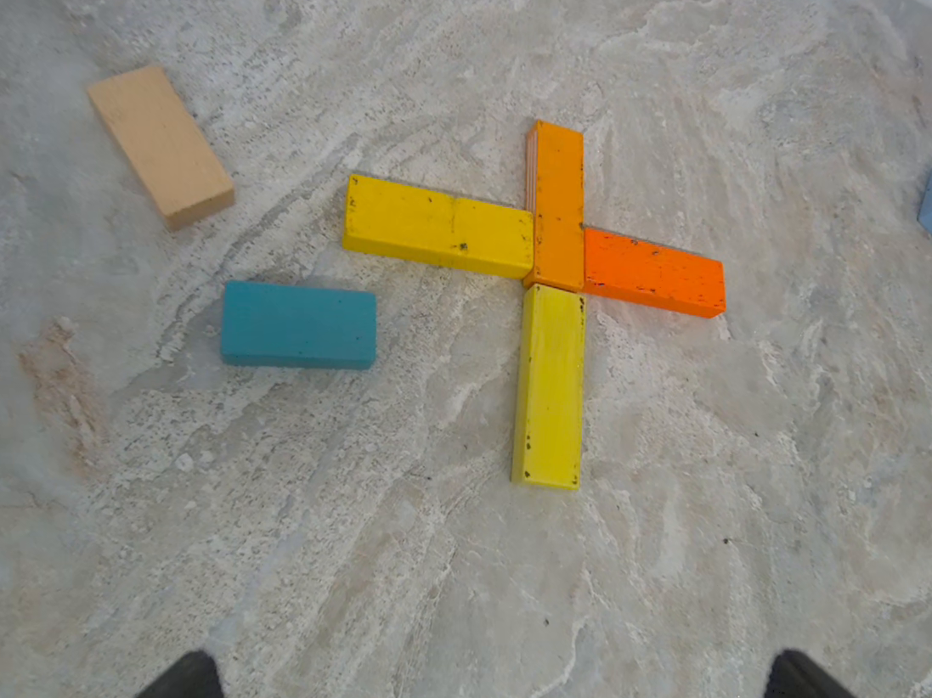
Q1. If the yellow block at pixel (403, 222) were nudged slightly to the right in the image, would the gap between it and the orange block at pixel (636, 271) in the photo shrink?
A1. Yes

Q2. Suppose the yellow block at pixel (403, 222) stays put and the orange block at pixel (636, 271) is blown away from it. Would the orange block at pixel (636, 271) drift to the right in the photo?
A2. Yes

